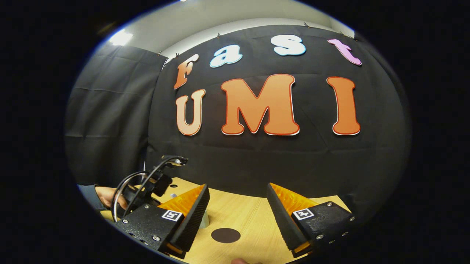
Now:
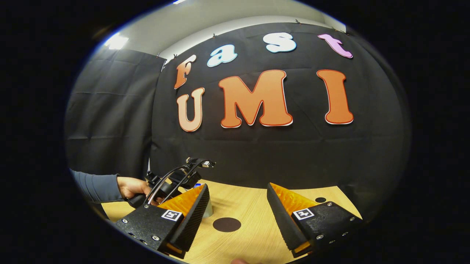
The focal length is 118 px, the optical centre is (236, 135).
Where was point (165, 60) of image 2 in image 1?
[166, 58]
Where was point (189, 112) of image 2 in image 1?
[188, 115]
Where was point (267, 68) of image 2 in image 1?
[274, 72]
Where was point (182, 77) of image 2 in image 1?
[183, 77]
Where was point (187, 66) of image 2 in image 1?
[188, 66]
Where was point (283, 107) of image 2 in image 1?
[290, 116]
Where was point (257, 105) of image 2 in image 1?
[262, 112]
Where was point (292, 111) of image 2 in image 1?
[299, 120]
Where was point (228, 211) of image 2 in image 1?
[227, 221]
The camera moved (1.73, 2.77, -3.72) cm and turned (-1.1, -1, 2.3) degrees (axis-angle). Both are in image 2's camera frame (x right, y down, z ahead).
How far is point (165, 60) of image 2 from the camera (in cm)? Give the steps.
Match in image 1: (166, 58)
Lens distortion: too large to triangulate
Estimated depth ~ 87.6 cm
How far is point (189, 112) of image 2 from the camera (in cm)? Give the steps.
Match in image 1: (188, 115)
Lens distortion: too large to triangulate
Estimated depth ~ 73.7 cm
